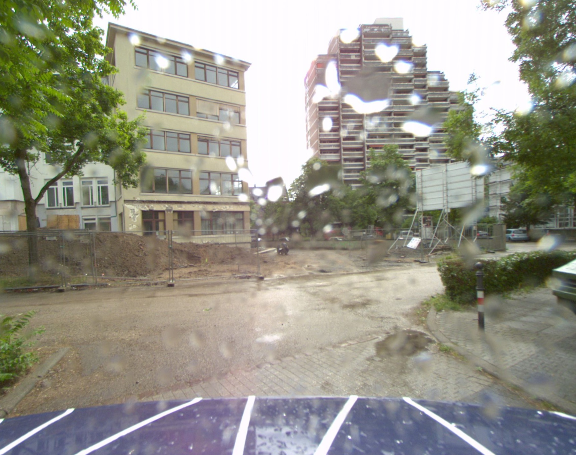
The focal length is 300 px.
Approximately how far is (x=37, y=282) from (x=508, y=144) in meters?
14.7

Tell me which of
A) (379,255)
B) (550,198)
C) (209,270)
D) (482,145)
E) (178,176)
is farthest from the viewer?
(550,198)

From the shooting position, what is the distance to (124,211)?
27092 mm

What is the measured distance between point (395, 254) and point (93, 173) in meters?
30.8

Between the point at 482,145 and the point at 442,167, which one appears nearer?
the point at 482,145

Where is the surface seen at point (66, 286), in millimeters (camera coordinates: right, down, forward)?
(-7856, 2061, 9684)

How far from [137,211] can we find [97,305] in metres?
21.4

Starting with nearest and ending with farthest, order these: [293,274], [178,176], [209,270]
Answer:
[293,274], [209,270], [178,176]

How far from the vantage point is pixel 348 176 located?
263 feet

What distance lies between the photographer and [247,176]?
34.1 metres

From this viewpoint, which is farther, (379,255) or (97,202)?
(97,202)

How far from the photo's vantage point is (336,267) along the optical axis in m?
15.7

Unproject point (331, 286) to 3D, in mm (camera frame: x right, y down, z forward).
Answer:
(1291, 1866, 9553)

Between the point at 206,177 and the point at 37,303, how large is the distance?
2692 centimetres

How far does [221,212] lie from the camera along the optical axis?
32312mm

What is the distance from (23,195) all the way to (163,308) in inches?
294

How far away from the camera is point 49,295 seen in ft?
29.3

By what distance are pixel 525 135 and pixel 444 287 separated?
3.47 m

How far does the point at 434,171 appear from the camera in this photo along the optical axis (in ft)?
87.6

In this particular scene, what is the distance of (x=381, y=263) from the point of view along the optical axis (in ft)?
55.2

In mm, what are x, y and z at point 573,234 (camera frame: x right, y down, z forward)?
(34329, 1014, 41569)

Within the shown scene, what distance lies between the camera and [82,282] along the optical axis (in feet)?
33.1
